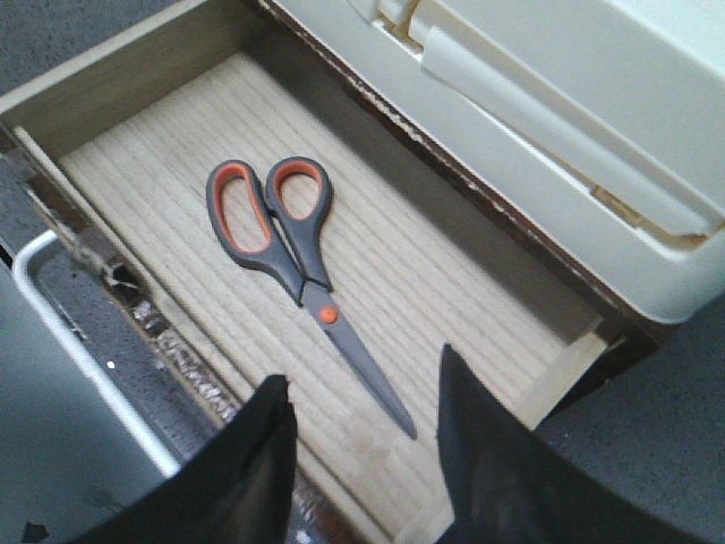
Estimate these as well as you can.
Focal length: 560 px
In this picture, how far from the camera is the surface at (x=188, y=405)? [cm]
Roughly 27.6 cm
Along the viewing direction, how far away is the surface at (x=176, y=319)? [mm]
Roughly 254 mm
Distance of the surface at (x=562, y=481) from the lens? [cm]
Roughly 7.3 cm
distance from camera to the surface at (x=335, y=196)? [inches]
Roughly 13.8 in
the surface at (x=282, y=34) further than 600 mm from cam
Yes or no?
No
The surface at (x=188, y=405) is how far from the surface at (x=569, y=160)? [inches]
Roughly 8.1 in
